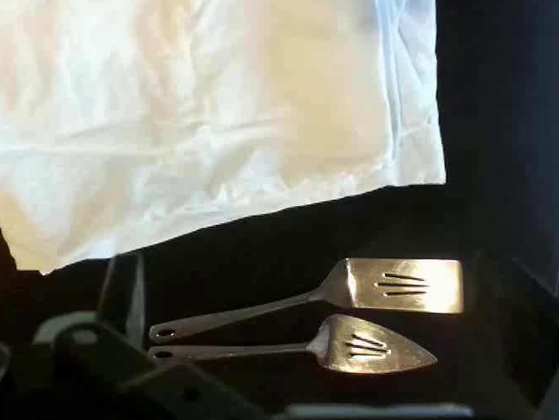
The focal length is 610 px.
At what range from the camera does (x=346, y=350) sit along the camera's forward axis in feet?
1.996

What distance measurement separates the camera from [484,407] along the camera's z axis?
2.206 feet

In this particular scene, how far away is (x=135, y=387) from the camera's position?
91 mm

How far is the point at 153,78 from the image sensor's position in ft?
1.532

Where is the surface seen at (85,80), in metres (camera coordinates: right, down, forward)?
(-0.148, -0.099, 0.452)

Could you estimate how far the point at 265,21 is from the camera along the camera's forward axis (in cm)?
46.9

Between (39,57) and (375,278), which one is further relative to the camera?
(375,278)

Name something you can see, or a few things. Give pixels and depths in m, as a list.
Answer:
- white folded cloth (191, 73): 0.473 m

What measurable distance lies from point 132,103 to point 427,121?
0.245m

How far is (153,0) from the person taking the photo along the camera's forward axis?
443 millimetres

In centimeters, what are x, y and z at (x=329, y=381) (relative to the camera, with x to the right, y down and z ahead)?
(4.7, 16.9, 61.9)

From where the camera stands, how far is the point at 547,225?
0.612 metres

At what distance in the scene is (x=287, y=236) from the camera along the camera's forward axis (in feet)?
1.806

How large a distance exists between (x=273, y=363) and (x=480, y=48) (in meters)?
0.334

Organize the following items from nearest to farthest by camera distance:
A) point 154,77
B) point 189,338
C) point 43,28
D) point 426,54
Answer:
point 43,28, point 154,77, point 426,54, point 189,338

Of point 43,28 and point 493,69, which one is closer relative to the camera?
point 43,28

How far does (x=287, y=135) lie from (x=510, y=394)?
37.6 cm

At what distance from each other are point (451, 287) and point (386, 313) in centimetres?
6.6
